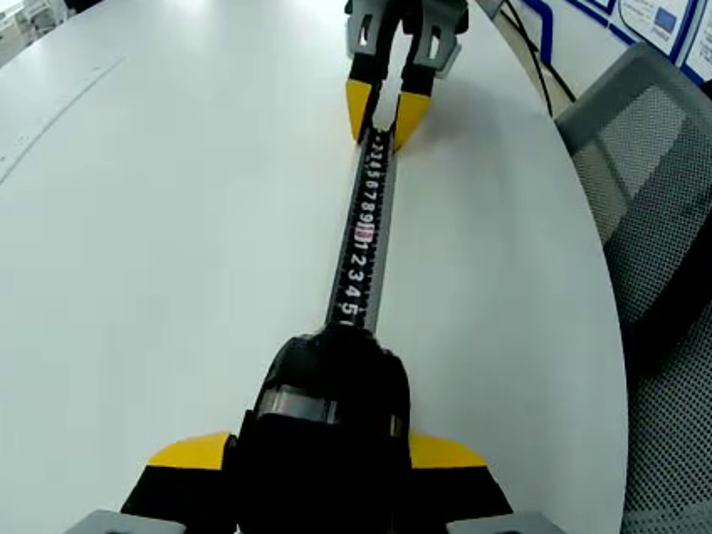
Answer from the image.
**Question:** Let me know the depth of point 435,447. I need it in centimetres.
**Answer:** Roughly 9.7 centimeters

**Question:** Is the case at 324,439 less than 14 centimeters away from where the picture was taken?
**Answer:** Yes

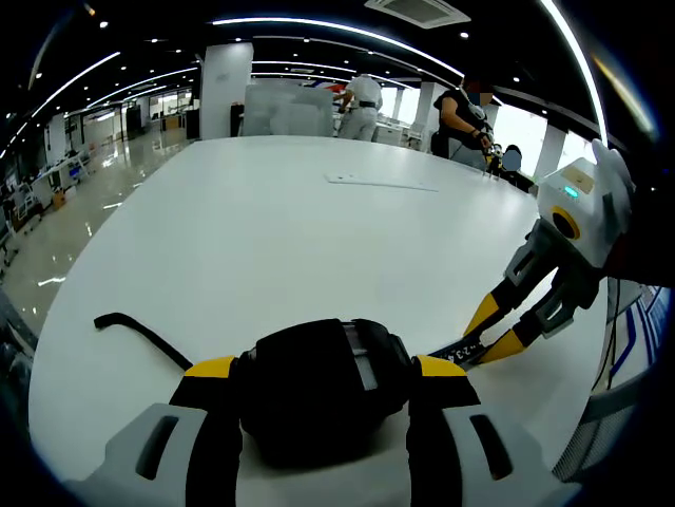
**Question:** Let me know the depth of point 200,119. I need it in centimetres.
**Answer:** Roughly 345.0 centimeters

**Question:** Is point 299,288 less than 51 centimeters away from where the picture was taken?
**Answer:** Yes

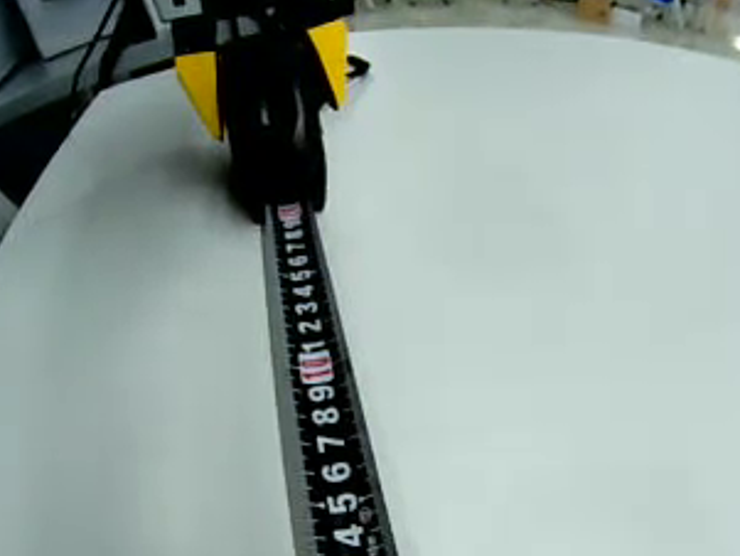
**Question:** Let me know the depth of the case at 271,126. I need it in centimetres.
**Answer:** Roughly 23.8 centimeters

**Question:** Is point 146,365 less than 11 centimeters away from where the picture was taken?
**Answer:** No

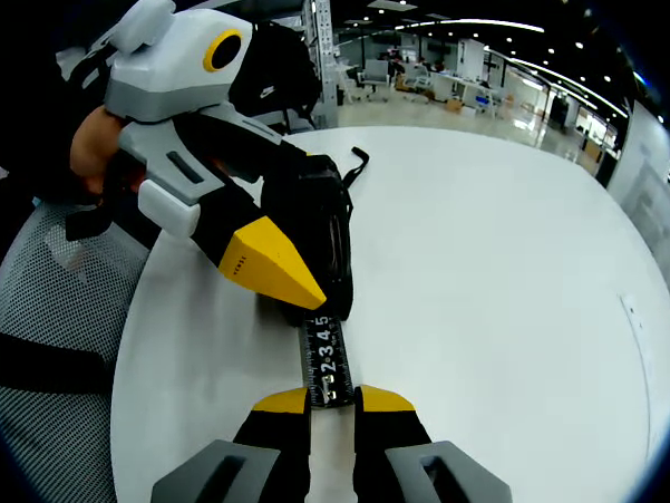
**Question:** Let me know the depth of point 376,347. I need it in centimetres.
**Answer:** Roughly 13.6 centimeters

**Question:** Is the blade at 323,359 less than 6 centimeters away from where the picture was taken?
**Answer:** No

